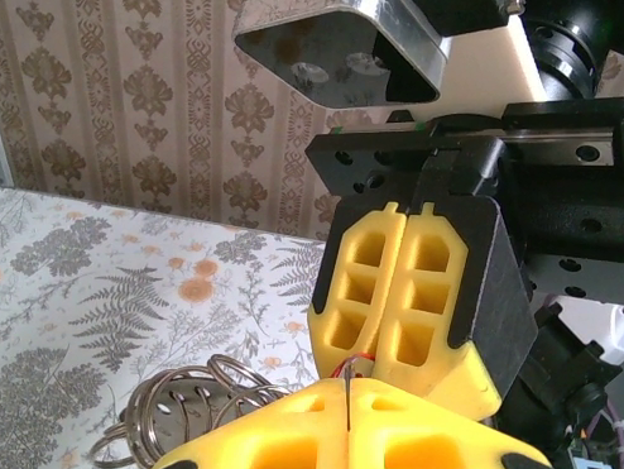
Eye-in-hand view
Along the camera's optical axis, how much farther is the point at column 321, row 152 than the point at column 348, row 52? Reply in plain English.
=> 57 millimeters more distance.
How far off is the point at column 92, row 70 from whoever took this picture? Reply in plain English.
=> 670 millimeters or so.
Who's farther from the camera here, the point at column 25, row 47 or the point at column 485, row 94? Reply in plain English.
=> the point at column 25, row 47
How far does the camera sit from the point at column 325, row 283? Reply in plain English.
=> 147 millimeters, roughly.
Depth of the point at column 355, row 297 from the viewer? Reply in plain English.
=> That's 143 millimeters.
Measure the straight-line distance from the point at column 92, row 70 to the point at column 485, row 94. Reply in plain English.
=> Approximately 656 millimeters.
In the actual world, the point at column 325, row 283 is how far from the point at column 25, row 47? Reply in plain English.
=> 696 millimeters
